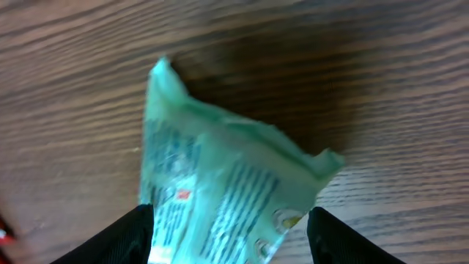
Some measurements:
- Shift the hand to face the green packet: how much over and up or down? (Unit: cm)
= 0.0 right and 1.5 up
